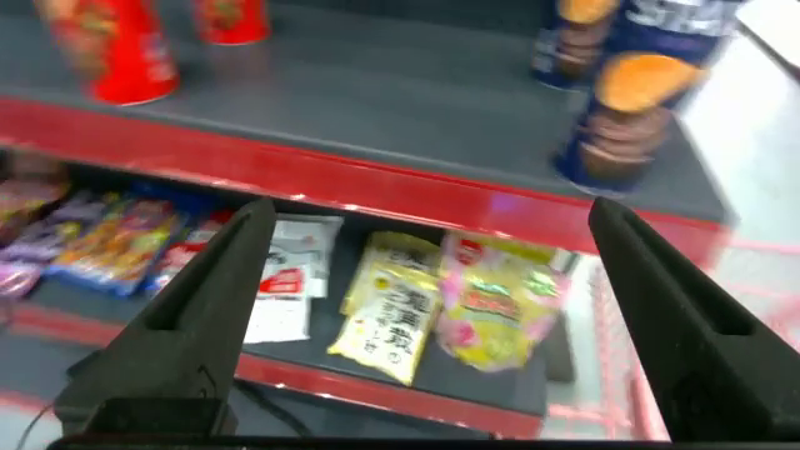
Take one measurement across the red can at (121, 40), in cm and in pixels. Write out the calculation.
Real size ≈ 6.8 cm
Edge pixels: (70, 59), (158, 27)
Size in pixels = √((158 - 70)² + (59 - 27)²) = 94 px
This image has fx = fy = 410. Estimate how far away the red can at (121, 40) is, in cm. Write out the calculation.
Depth = focal length · real size / size in pixels = 410 · 6.8 / 94 = 29.7 cm
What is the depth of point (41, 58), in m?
0.395
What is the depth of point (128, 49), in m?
0.309
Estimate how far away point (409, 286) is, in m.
0.699
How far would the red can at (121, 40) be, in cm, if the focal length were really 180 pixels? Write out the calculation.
Depth = focal length · real size / size in pixels = 180 · 6.8 / 94 = 13.0 cm
